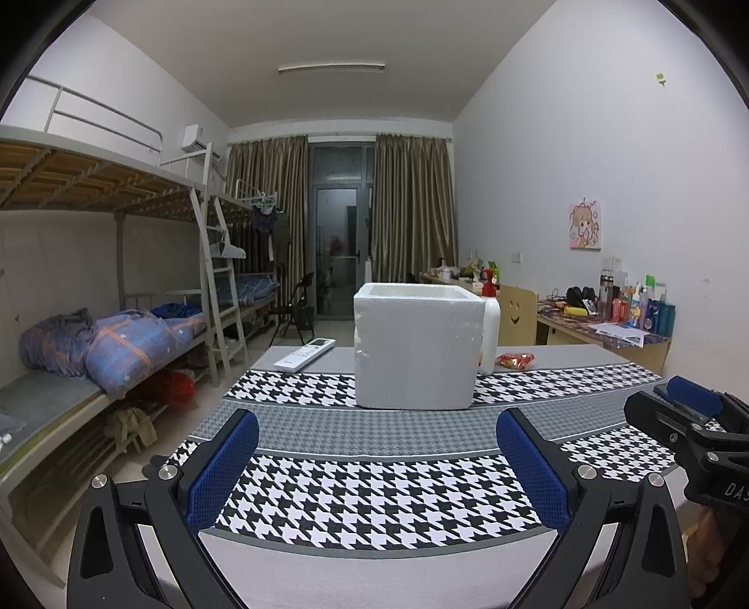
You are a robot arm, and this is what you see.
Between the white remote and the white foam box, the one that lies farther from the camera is the white remote.
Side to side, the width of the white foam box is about seventeen centimetres.
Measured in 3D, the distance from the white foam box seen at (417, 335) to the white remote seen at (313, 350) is twenty-nine centimetres.
